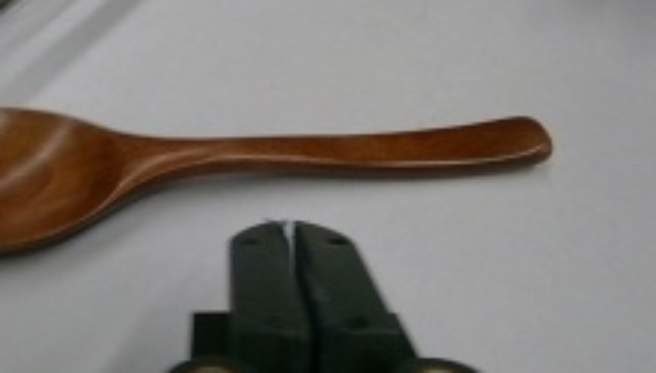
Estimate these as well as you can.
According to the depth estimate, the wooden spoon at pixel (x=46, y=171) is 14.1 centimetres from the camera.
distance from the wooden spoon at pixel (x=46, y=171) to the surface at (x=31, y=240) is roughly 1.7 centimetres
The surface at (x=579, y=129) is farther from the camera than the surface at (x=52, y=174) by 7.2 centimetres.
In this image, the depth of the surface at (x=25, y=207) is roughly 13.6 centimetres.
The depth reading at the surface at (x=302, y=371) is 7.5 centimetres.
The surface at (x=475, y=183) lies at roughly 18.8 centimetres from the camera.
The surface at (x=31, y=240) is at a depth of 13.4 centimetres.
